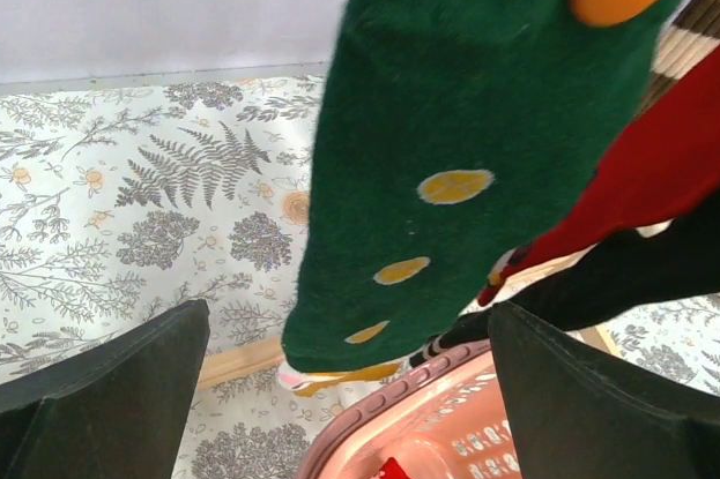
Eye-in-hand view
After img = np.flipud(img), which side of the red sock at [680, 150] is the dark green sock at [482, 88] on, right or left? left
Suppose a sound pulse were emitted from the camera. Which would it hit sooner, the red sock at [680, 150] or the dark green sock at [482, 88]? the dark green sock
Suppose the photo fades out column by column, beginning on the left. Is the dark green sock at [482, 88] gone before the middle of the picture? no
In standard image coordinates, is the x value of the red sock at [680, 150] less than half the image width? no
